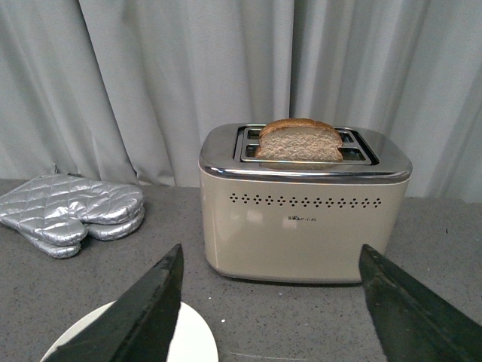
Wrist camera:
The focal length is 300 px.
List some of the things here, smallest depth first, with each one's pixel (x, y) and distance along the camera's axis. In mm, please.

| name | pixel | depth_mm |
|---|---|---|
| white plate | [193, 339] | 335 |
| bread slice | [297, 139] | 349 |
| cream toaster | [281, 221] | 353 |
| silver oven mitt | [54, 213] | 493 |
| gray curtain | [124, 90] | 516 |

